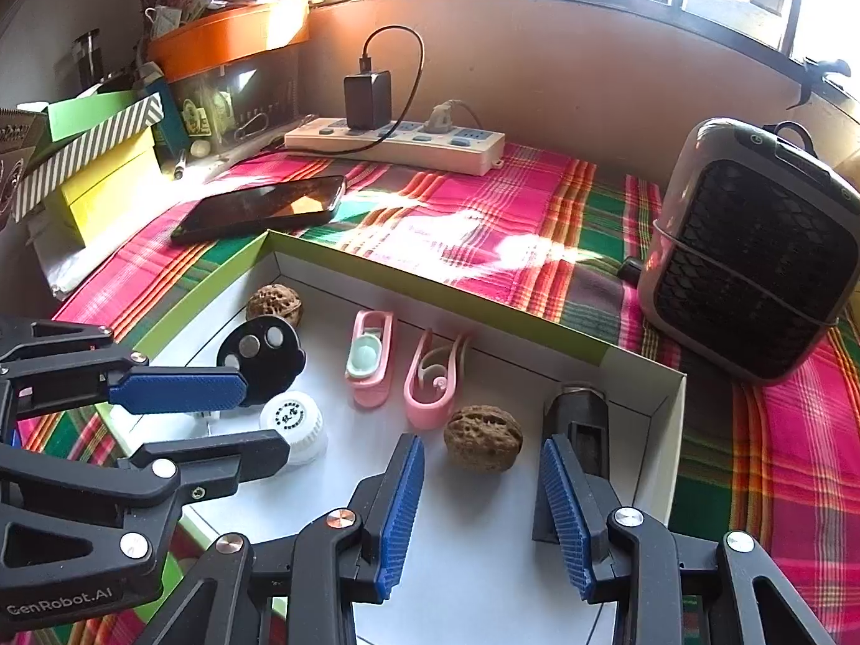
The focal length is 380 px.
Splitting the image with a vertical line between the lid at (294, 415) and the small heater at (761, 238), is the small heater at (761, 238) in the right or left part?
A. right
B. left
Answer: A.
If a line-scan sensor read this frame column by column starting from the left edge, which would it capture first, the small heater at (761, 238) or the lid at (294, 415)?
A. the small heater
B. the lid
Answer: B.
